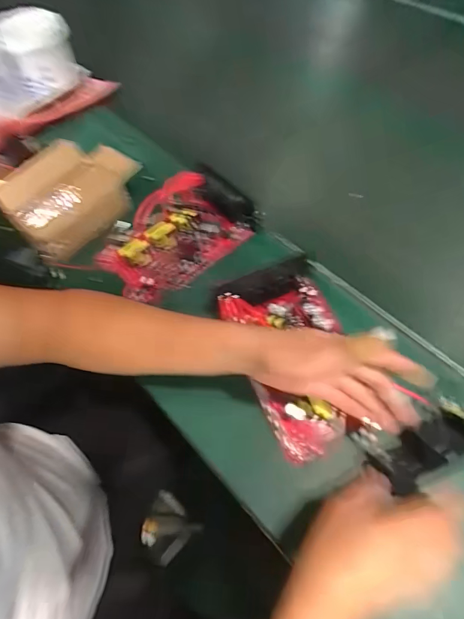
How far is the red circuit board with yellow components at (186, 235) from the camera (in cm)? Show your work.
Endpoints: (122, 294), (243, 193)
Physical size ~ 23.1 cm
Size in the image = sqrt((243 - 122)**2 + (294 - 193)**2) = 158 px
Focal length ~ 360 px
Depth = focal length * physical size / size in the image = 360 * 23.1 / 158 = 52.6 cm
